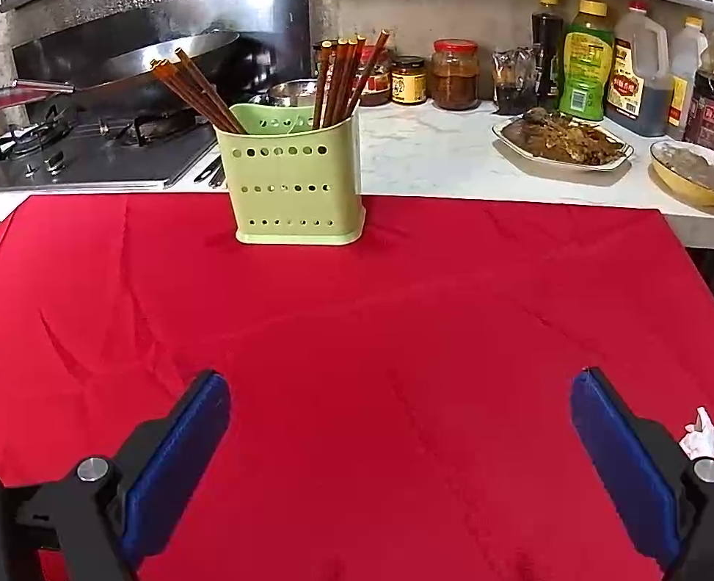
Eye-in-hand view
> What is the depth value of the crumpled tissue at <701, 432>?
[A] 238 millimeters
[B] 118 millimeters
A
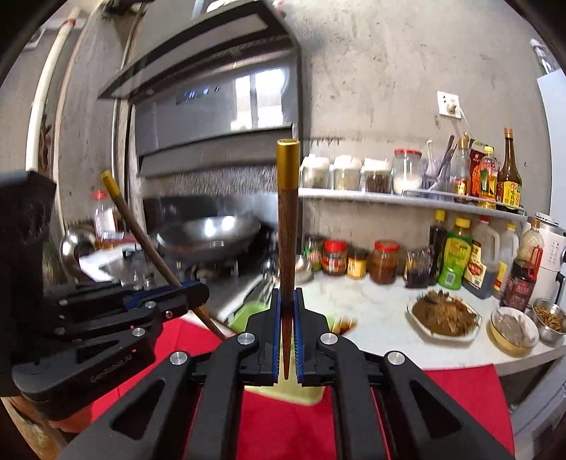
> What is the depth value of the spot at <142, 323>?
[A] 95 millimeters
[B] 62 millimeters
A
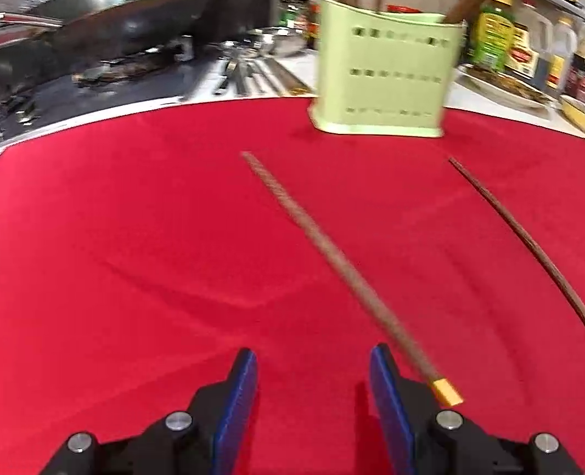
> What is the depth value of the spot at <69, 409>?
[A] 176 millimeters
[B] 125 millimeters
B
